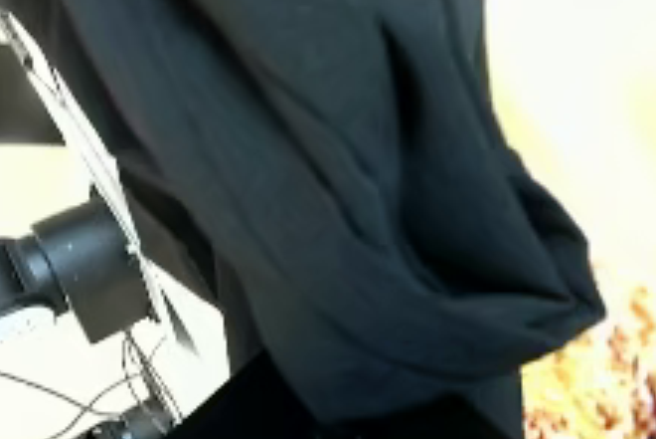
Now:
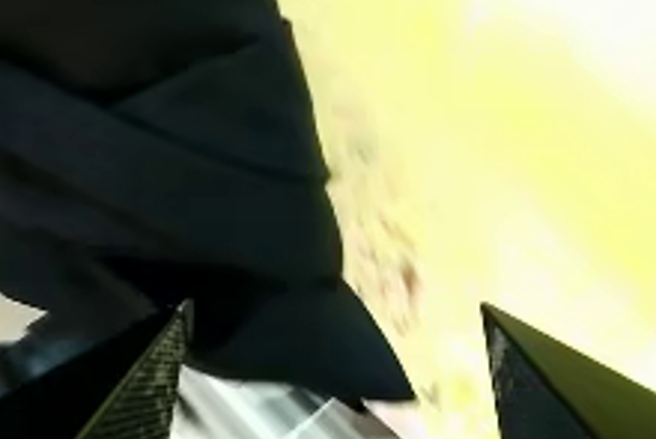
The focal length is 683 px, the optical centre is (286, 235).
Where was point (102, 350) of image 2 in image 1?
on the gripper
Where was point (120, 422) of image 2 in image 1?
on the gripper
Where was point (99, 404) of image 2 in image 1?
on the gripper
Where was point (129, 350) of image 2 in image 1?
on the gripper
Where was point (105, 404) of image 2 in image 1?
on the gripper
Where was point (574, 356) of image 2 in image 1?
on the gripper
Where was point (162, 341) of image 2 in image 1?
on the gripper
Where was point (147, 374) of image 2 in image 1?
on the gripper
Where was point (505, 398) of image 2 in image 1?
on the gripper
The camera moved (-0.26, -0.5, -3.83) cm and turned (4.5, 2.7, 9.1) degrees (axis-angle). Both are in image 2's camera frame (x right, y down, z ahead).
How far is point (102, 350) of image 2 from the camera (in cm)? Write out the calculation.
Match in image 1: it moves with the camera, so can't triangulate
Estimated depth ≈ 13.6 cm
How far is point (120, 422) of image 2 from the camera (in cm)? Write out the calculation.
Match in image 1: it moves with the camera, so can't triangulate
Estimated depth ≈ 12.7 cm
